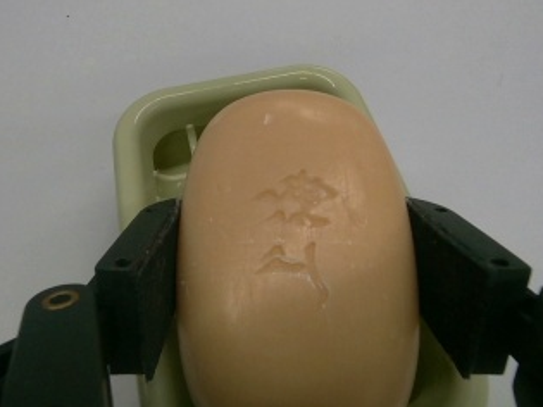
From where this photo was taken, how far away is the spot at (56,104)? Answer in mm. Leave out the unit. 161
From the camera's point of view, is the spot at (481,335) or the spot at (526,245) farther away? spot at (526,245)
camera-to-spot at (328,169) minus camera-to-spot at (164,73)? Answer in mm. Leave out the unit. -89
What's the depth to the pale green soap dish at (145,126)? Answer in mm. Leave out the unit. 123
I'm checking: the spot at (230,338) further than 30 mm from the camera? yes
